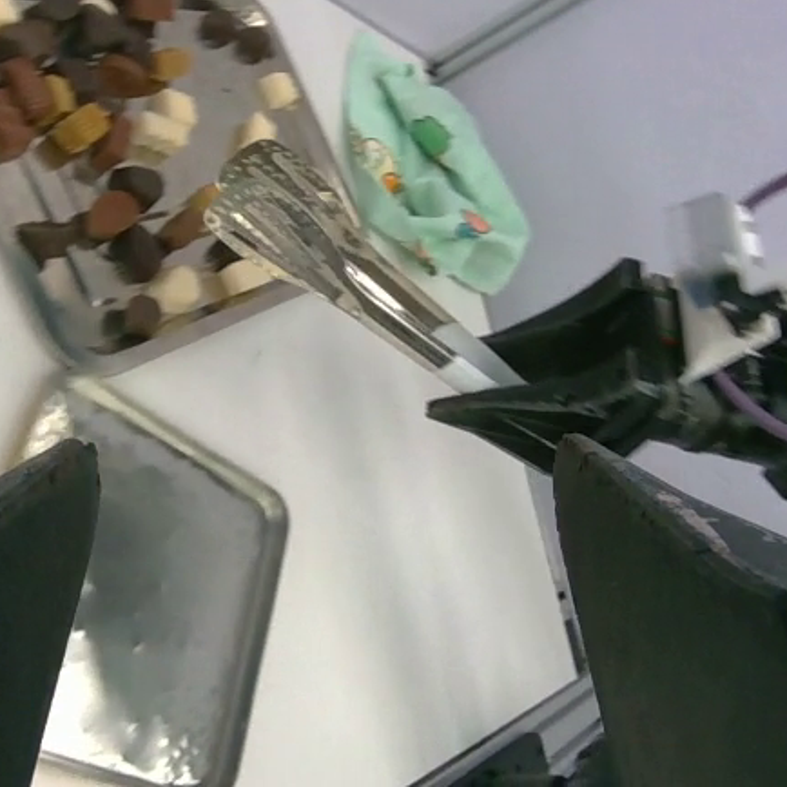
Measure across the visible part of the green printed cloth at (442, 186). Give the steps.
Actual size ≈ 21.7 cm
Edge pixels: (345, 109), (523, 250)
Size in the image = √((523 − 345)² + (250 − 109)²) = 227 px
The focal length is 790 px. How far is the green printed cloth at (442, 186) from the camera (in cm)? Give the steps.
Depth = focal length × actual size / size in the image = 790 × 21.7 / 227 = 75.5 cm
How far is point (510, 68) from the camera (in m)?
0.946
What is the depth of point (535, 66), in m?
0.925
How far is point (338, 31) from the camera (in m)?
0.789
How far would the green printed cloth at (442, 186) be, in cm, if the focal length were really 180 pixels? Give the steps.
Depth = focal length × actual size / size in the image = 180 × 21.7 / 227 = 17.2 cm
